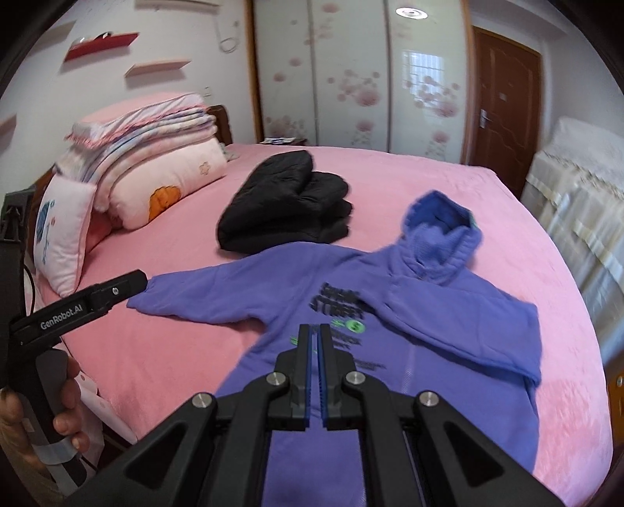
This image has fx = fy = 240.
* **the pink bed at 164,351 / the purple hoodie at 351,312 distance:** 0.346 meters
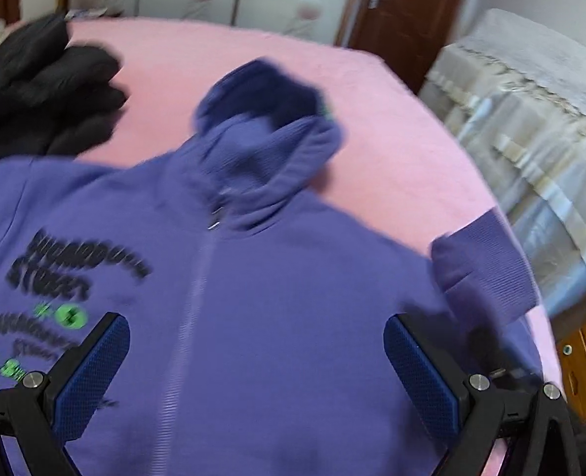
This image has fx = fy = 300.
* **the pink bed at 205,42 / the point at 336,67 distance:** 0.470 meters
